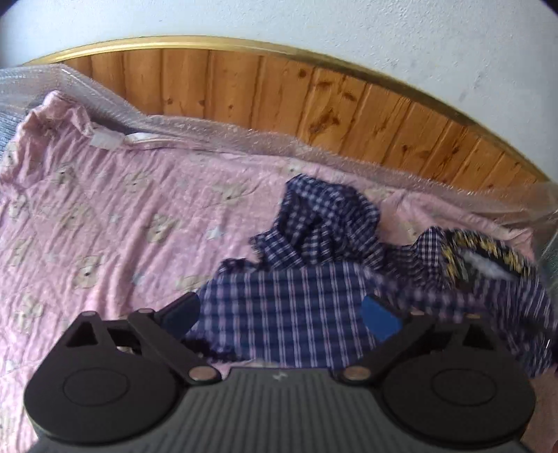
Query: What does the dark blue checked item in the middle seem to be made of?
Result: It seems to be made of soft woven fabric.
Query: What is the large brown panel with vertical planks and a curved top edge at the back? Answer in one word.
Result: Headboard
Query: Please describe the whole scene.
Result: A dark blue checked cloth lies crumpled on a bed with a pink patterned cover. Behind it is a curved wooden headboard with a gold-coloured rim, against a pale wall. Two black gripper fingers reach in from the bottom of the view.
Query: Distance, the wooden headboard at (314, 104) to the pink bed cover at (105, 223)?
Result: 0.385 meters
